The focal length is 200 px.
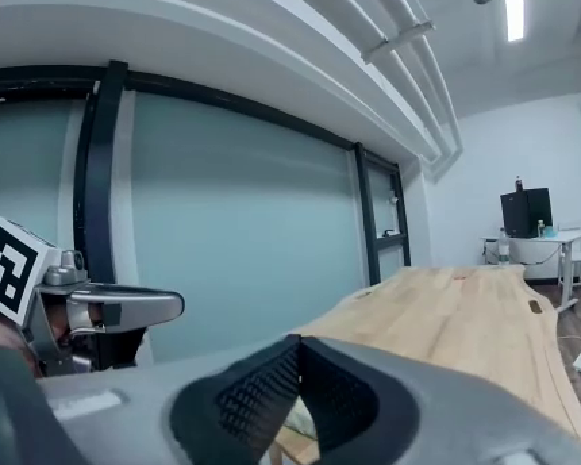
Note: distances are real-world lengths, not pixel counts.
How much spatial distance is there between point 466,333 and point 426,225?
2.006 m

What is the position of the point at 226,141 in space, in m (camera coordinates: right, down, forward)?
(-0.326, -0.461, 0.967)

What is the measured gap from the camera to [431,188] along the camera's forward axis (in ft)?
8.605

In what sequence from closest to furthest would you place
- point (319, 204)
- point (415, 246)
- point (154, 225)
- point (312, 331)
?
1. point (312, 331)
2. point (154, 225)
3. point (319, 204)
4. point (415, 246)

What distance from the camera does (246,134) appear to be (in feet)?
3.424

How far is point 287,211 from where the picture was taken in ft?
3.884

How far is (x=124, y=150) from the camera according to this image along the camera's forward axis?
0.665 meters

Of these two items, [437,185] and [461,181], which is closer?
[461,181]

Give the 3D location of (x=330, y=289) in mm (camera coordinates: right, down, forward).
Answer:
(277, 400, 1378)

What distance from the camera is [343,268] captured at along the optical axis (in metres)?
1.501

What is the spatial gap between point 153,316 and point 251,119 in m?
1.163

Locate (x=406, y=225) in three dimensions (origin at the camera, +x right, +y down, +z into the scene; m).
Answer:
(1.377, -0.092, 2.243)

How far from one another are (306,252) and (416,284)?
25.81 inches

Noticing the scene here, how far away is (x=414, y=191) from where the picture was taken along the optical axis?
215.4cm

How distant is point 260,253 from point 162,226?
1.575 feet

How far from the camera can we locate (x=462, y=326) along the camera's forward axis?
0.446 metres

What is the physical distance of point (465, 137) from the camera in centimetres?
235.7

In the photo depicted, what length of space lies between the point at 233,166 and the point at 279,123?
1.459ft

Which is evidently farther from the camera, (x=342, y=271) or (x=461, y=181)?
(x=461, y=181)

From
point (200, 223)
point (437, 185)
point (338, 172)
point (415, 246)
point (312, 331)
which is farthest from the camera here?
point (437, 185)

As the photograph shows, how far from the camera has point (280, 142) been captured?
1197 mm

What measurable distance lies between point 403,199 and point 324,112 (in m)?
1.604

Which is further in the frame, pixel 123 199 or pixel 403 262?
pixel 403 262
